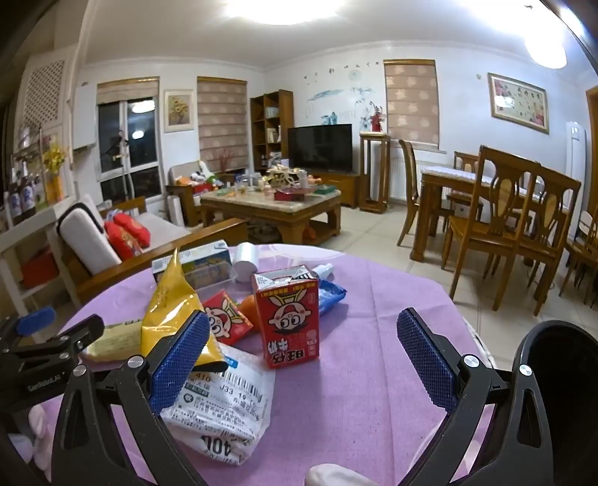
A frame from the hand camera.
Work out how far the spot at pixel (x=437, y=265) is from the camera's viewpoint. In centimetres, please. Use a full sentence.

The spot at pixel (x=437, y=265) has a depth from the camera of 174cm.

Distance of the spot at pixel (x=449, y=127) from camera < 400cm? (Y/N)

Y

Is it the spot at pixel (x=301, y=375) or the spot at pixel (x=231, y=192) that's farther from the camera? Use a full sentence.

Comparing the spot at pixel (x=231, y=192) and the spot at pixel (x=301, y=375), the more distant object is the spot at pixel (x=231, y=192).

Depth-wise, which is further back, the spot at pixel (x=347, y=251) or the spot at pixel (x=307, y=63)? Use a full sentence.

Between the spot at pixel (x=347, y=251) and the spot at pixel (x=307, y=63), the object deeper in the scene is the spot at pixel (x=307, y=63).

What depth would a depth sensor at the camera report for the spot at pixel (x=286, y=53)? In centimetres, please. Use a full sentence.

The photo places the spot at pixel (x=286, y=53) at a depth of 303cm.

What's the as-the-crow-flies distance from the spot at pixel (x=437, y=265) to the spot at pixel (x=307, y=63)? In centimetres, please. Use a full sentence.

The direct distance between the spot at pixel (x=437, y=265) and the spot at pixel (x=307, y=63) works out to 396cm.

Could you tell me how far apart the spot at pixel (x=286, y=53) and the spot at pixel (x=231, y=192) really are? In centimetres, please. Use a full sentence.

Between the spot at pixel (x=286, y=53) and the spot at pixel (x=231, y=192), the distance is 305cm.

